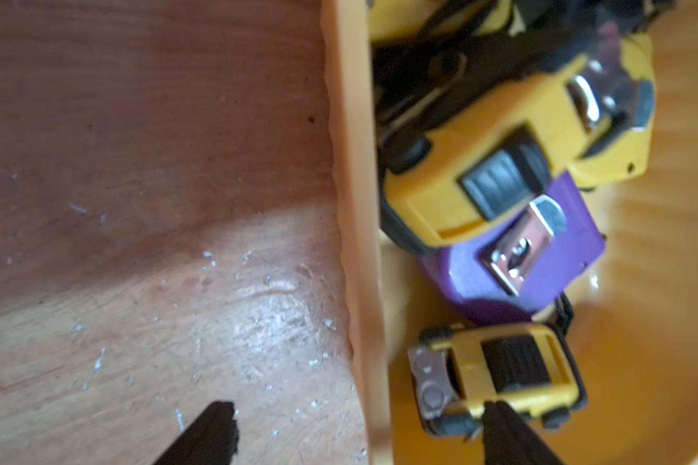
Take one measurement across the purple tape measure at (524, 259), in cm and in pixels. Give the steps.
Real size ≈ 6.3 cm
Edges: (451, 302), (592, 220)
Apparent size = √((592 − 451)² + (302 − 220)²) = 163 px
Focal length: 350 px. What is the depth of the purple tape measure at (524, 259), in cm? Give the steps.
Distance = focal length × real size / apparent size = 350 × 6.3 / 163 = 13.5 cm
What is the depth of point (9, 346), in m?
0.118
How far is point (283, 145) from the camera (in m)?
0.128
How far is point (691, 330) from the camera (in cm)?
14.9
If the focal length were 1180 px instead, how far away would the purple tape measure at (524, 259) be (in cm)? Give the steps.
Distance = focal length × real size / apparent size = 1180 × 6.3 / 163 = 45.6 cm
